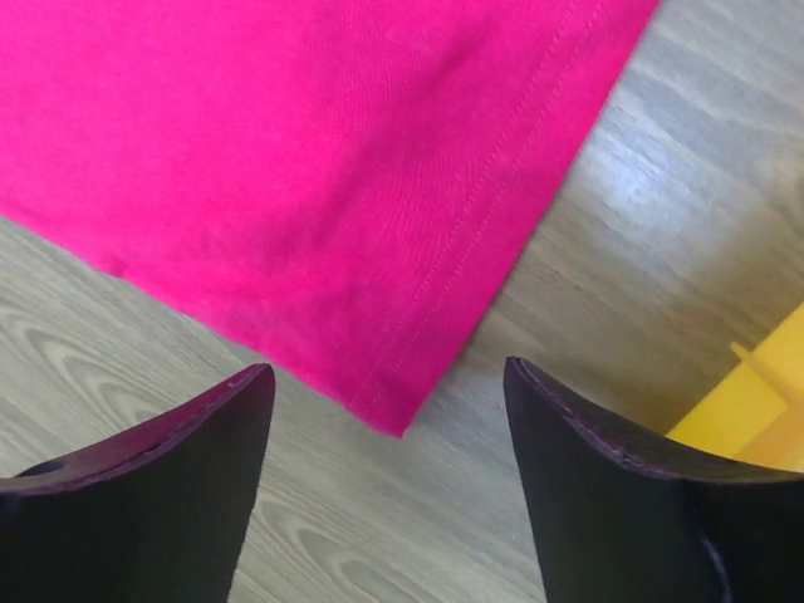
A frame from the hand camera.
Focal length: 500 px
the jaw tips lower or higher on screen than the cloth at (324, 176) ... lower
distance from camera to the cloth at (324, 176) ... 16 centimeters
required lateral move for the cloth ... left
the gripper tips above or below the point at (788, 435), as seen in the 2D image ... above
